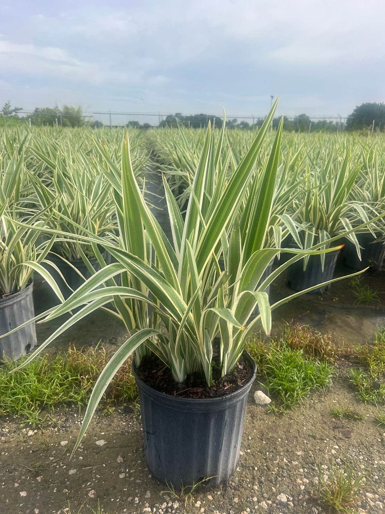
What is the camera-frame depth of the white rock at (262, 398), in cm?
133.2
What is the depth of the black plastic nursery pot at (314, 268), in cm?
212.7
